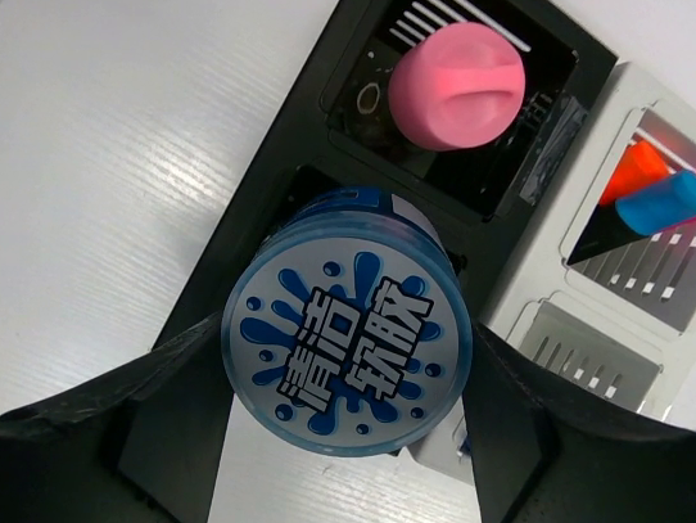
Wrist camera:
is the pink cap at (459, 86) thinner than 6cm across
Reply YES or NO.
YES
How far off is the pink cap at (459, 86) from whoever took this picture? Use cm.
16.4cm
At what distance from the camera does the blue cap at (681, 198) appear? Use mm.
222mm
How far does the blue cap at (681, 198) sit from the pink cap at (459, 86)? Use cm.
12.6cm
